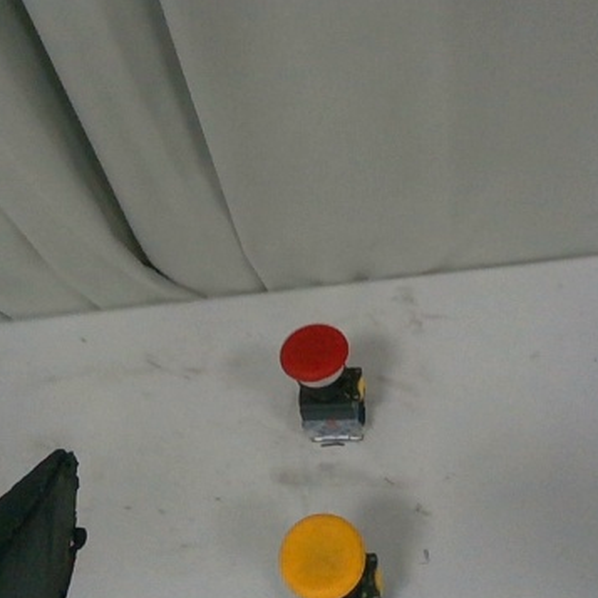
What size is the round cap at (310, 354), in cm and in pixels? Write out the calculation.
Real size ≈ 3.7 cm
Opposite edges: (280, 354), (347, 354)
Size in pixels = 347 - 280 = 67 px
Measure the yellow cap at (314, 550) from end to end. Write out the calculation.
Real size ≈ 3.7 cm
Opposite edges: (292, 528), (353, 588)
Size in pixels = √((353 - 292)² + (588 - 528)²) = 86 px
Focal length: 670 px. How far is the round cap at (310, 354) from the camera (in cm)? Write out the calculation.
Depth = focal length · real size / size in pixels = 670 · 3.7 / 67 = 37.0 cm
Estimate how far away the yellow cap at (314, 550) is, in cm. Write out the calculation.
Depth = focal length · real size / size in pixels = 670 · 3.7 / 86 = 28.8 cm
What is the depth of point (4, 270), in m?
0.496
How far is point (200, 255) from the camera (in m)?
0.466
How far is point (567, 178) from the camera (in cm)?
38.4
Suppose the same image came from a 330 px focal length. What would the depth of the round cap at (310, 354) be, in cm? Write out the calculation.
Depth = focal length · real size / size in pixels = 330 · 3.7 / 67 = 18.2 cm
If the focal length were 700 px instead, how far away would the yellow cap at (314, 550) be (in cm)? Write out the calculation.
Depth = focal length · real size / size in pixels = 700 · 3.7 / 86 = 30.1 cm
